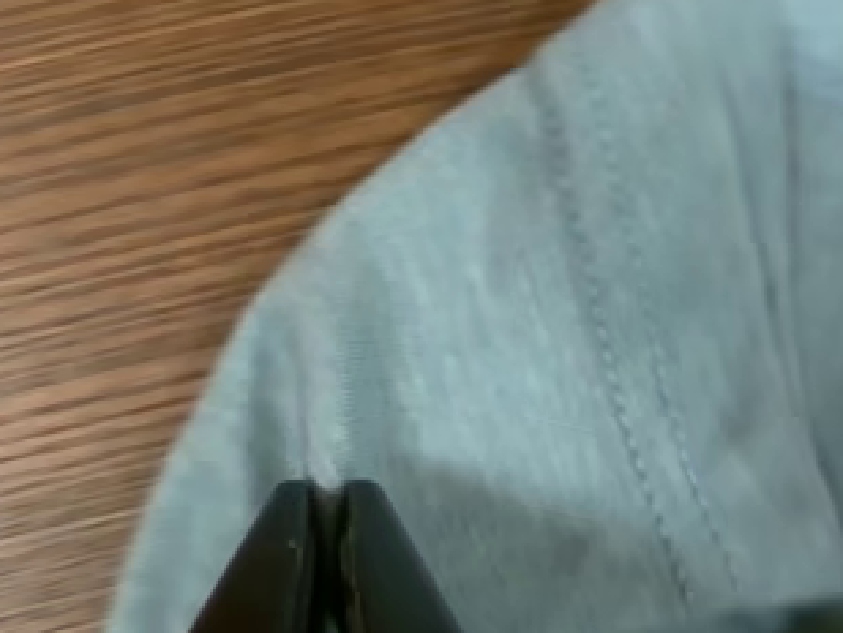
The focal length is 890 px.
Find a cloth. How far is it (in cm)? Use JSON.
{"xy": [817, 200], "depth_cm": 12.0}
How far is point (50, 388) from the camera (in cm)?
11.6
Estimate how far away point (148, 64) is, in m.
0.126
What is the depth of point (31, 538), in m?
0.111
